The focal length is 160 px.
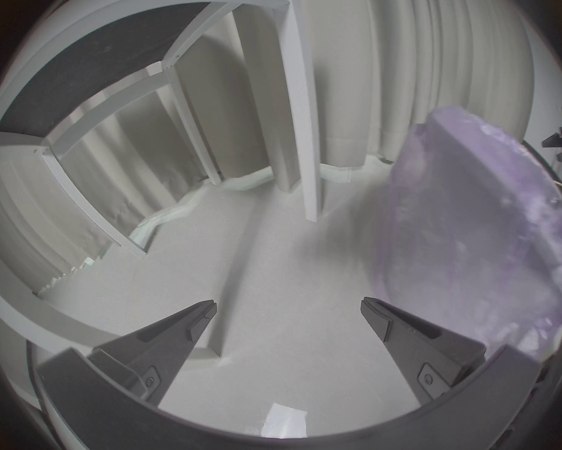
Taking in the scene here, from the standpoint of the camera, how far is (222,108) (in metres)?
0.317

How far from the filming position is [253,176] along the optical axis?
19.11 inches

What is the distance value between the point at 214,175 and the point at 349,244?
1.493ft

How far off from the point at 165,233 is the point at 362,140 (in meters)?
0.610

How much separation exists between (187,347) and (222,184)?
20.53 inches

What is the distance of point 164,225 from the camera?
44.2 centimetres

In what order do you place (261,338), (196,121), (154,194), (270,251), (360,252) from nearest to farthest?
1. (261,338)
2. (360,252)
3. (270,251)
4. (196,121)
5. (154,194)

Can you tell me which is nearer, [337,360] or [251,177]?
[337,360]

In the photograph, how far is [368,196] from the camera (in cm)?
36.0

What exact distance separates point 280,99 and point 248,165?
0.753ft

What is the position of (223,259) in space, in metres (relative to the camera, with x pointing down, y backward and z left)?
(0.072, -0.319, 0.120)

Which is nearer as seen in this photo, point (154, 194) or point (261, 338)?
point (261, 338)

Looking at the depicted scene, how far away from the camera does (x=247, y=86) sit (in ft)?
0.947

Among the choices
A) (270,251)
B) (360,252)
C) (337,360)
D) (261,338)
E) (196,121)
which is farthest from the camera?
(196,121)

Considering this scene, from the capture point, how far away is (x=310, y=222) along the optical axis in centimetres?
33.8

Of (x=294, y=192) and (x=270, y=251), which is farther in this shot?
(x=294, y=192)

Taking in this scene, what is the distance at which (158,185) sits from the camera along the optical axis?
391 millimetres

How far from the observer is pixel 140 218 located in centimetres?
44.1

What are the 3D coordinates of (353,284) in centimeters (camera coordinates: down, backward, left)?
(9.9, -24.1, -12.0)

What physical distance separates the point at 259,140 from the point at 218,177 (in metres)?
0.197

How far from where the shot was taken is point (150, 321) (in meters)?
0.254

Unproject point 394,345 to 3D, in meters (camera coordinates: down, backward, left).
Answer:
(0.056, -0.052, -0.052)

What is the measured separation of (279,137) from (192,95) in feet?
0.861
